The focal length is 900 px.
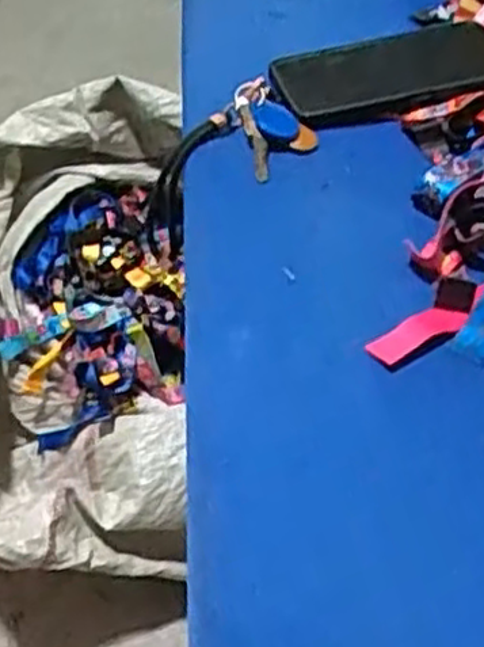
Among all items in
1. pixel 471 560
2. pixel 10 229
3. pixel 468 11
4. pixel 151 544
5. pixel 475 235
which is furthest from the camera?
pixel 10 229

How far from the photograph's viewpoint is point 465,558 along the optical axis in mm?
400

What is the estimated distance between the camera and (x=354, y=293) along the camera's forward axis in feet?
1.62

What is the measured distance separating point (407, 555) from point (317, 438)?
67 millimetres

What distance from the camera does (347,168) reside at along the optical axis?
572mm

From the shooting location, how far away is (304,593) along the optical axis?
1.270 feet

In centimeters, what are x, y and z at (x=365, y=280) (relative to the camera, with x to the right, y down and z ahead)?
(6.8, -2.4, 50.0)

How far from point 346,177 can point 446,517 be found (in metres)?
0.24

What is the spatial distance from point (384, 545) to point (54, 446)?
0.73 metres

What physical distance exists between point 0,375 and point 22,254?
150 mm

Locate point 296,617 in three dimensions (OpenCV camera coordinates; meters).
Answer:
(0.021, 0.118, 0.378)

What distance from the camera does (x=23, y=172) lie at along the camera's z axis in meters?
1.14

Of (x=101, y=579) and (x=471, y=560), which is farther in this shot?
(x=101, y=579)

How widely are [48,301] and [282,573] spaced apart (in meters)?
0.72

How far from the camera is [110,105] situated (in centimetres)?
109.5

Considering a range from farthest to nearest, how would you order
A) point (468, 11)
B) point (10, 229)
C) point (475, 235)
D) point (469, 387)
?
point (10, 229) > point (468, 11) > point (475, 235) > point (469, 387)

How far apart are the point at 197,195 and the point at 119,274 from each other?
20.99 inches

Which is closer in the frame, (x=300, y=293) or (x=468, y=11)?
(x=300, y=293)

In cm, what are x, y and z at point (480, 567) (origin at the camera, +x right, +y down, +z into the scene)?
(10.0, 10.2, 39.7)

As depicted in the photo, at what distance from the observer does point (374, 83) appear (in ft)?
2.17

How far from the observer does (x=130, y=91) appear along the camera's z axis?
1.08m

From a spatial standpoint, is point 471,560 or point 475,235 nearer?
point 471,560

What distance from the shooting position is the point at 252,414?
0.44 m
